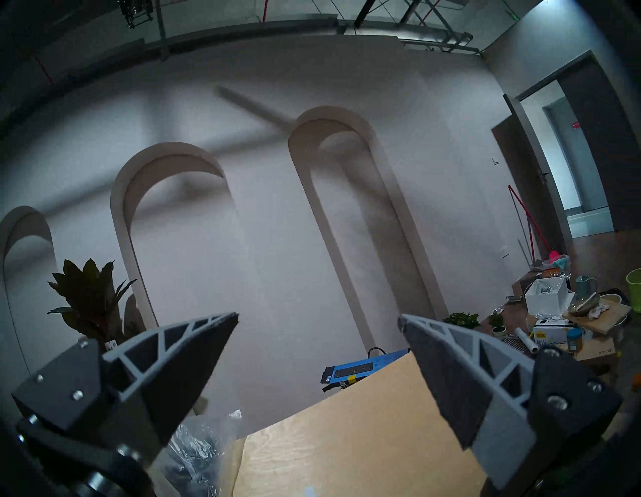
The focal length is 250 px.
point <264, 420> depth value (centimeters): 161.9
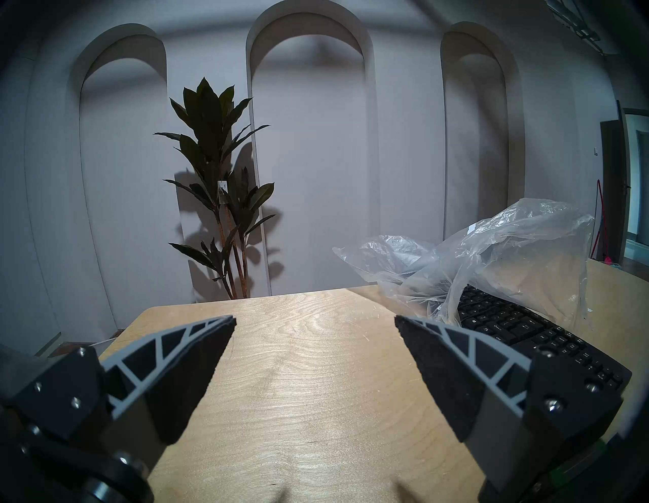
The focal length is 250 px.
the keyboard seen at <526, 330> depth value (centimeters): 28.6
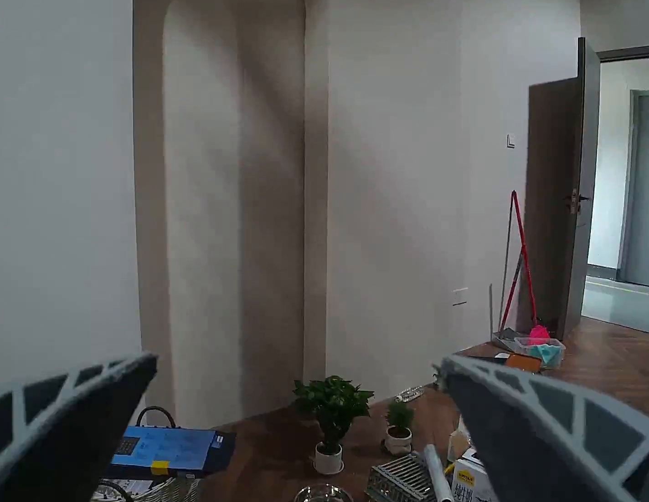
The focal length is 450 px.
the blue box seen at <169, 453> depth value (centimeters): 112.8
